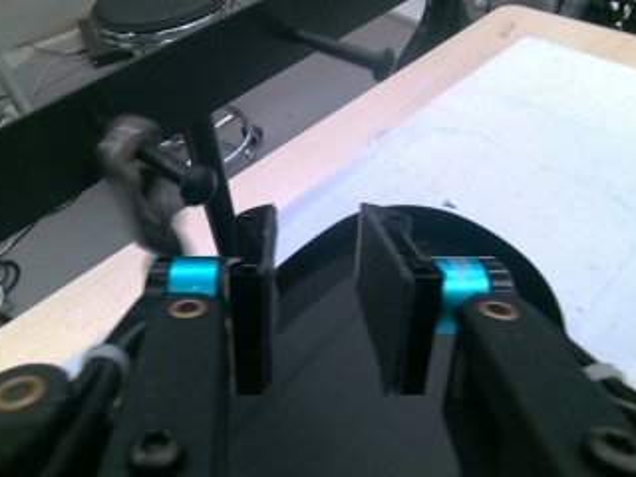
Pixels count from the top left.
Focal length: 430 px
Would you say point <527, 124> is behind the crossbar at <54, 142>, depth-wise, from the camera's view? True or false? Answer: true
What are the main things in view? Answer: Gripper fingers, black round object, table, white sheet, black bar with pegs, stool
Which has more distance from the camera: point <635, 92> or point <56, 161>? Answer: point <635, 92>
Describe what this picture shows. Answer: A black gripper is held over a dark round object on a light wooden table partly covered by a white sheet, beside a black bar with pegs.
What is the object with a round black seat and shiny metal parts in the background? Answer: It is a stool.
